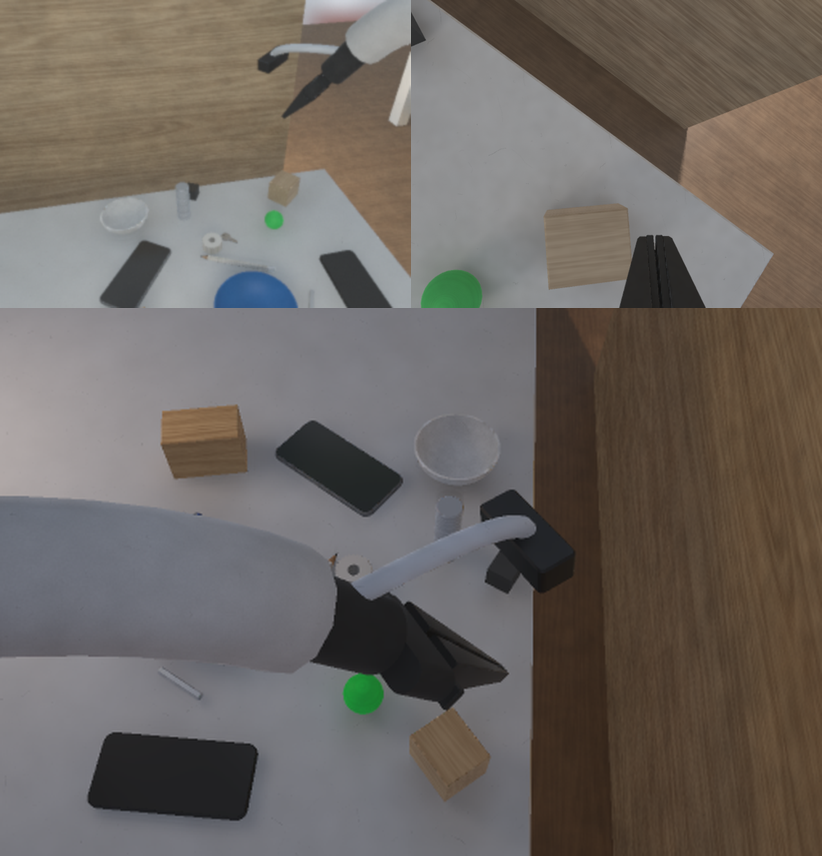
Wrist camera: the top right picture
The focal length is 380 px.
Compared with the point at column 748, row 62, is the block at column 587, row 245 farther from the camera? No.
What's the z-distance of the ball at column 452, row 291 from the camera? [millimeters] 258 mm.
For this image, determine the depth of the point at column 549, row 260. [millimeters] 253 mm.
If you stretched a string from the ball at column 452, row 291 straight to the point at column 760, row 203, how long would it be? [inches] 40.3 in.
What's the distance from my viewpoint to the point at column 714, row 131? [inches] 43.9 in.
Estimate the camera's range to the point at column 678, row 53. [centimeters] 71.6 cm.
